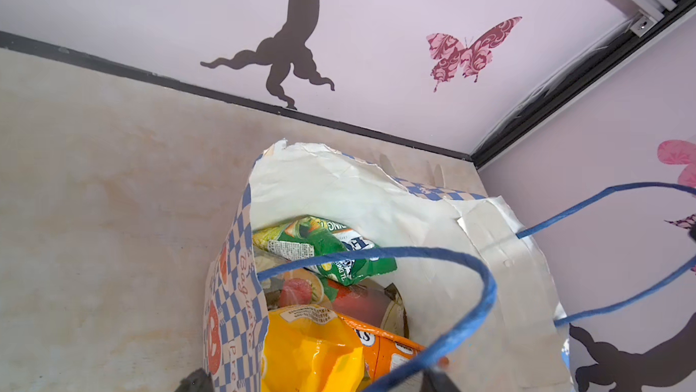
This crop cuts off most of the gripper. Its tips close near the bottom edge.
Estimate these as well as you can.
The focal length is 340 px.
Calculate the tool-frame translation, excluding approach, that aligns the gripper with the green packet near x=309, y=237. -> left by 0.1 in / down by 4.2 in
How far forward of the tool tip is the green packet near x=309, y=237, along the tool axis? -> 9.3 in
